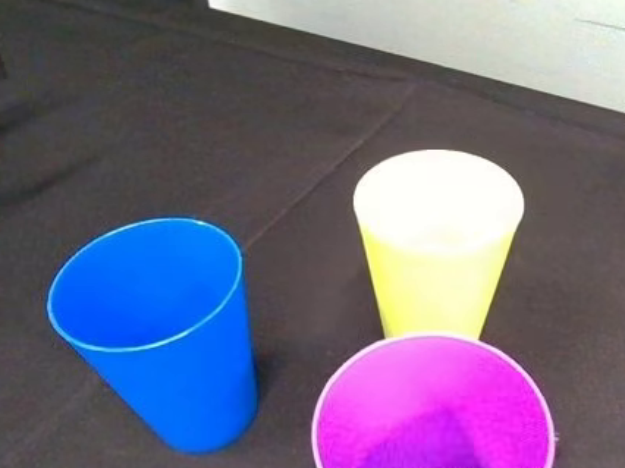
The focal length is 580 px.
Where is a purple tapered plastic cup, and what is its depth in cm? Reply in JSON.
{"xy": [433, 448], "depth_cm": 20.5}
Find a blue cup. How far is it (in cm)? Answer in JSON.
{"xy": [147, 301], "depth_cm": 23.1}
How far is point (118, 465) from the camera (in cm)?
23.8
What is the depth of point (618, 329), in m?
0.280
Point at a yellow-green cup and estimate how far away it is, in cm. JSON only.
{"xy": [440, 213], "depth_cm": 25.2}
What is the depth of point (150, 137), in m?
0.409
